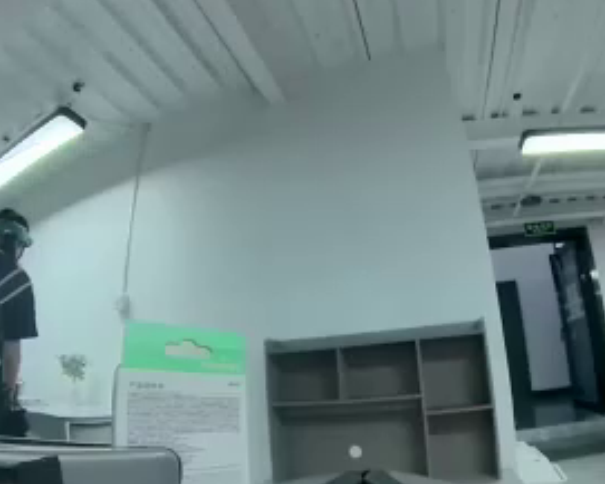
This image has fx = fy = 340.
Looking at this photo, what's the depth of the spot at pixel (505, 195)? 2.805 metres
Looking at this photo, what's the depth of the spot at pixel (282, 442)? 1.239 metres
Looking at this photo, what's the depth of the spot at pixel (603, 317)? 2.754 metres
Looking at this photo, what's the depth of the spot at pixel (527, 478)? 1.103 metres
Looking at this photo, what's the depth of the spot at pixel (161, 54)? 1.796 metres
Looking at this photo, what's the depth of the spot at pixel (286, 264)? 1.553 metres
